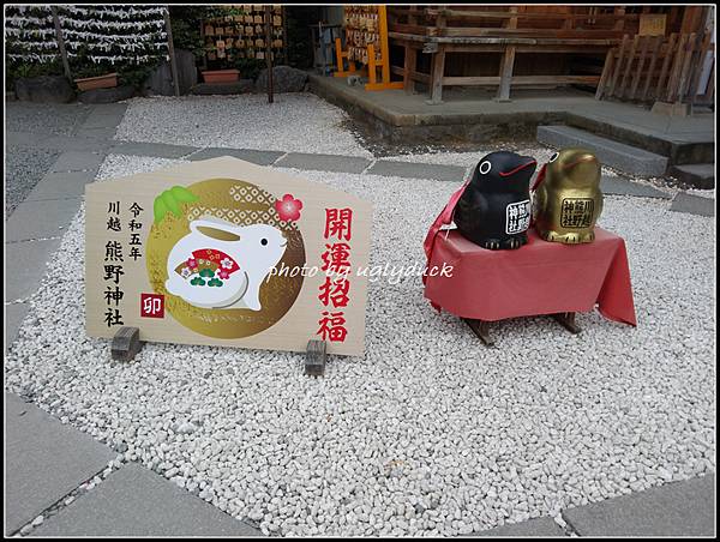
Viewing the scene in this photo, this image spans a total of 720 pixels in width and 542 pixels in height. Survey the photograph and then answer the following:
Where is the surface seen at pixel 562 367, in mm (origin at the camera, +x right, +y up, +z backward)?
(961, -459, -2557)

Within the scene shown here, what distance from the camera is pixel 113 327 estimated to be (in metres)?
2.53

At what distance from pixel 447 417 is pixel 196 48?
9.69 m

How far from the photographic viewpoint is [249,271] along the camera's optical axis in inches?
94.0

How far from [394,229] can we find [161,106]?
627cm

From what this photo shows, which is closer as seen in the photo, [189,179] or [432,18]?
[189,179]

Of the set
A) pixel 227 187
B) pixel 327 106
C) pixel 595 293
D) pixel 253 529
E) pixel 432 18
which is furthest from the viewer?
pixel 327 106

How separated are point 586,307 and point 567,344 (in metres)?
0.22

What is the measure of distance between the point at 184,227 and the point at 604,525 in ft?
6.49

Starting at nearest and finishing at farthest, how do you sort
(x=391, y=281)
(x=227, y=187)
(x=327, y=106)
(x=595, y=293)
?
1. (x=227, y=187)
2. (x=595, y=293)
3. (x=391, y=281)
4. (x=327, y=106)

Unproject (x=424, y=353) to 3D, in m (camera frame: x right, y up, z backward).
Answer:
(0.32, -0.40, -2.65)

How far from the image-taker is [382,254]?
3.75m

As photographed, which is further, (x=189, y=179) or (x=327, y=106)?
(x=327, y=106)

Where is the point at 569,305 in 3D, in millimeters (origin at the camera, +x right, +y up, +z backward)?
(1069, -175, -2746)

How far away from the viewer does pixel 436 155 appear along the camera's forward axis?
6332 mm

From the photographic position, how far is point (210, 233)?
2361 millimetres

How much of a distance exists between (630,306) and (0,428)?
9.61 feet

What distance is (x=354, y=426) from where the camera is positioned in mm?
2158

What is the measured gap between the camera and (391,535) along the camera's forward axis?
1.72 meters

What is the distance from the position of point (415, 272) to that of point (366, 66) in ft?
22.9

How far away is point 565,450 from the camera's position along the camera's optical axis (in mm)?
2068

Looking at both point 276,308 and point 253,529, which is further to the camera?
point 276,308

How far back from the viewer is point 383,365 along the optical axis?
2545mm
